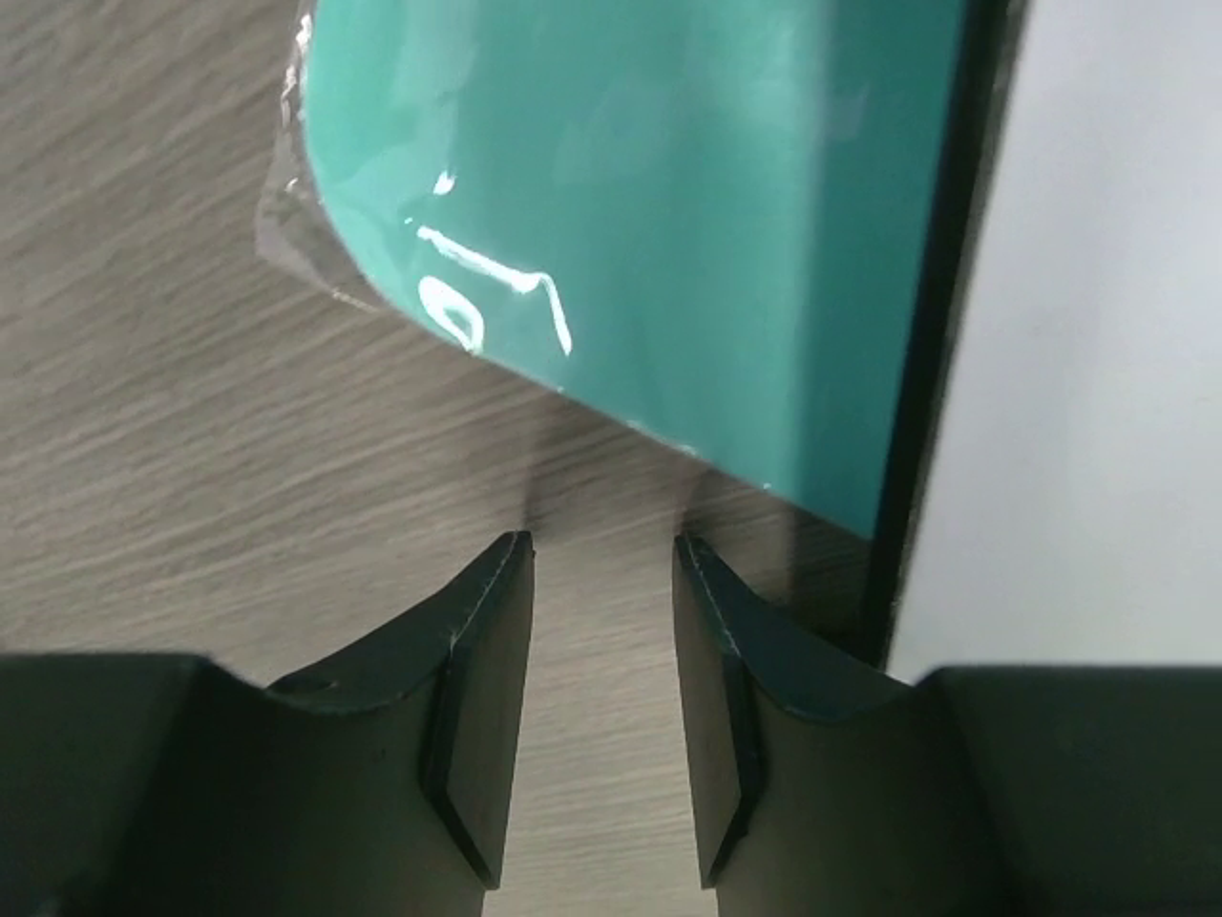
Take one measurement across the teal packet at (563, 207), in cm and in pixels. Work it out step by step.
Physical span ≈ 10.2 cm
Opposite edges: (309, 162), (918, 270)
Span in pixels = √((918 - 309)² + (270 - 162)²) = 619 px
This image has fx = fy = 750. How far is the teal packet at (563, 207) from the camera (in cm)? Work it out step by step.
Depth = focal length × physical span / span in pixels = 750 × 10.2 / 619 = 12.4 cm
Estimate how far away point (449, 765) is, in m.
0.075
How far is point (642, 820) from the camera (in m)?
0.199
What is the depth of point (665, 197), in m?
0.120
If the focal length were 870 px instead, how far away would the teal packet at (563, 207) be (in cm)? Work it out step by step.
Depth = focal length × physical span / span in pixels = 870 × 10.2 / 619 = 14.3 cm
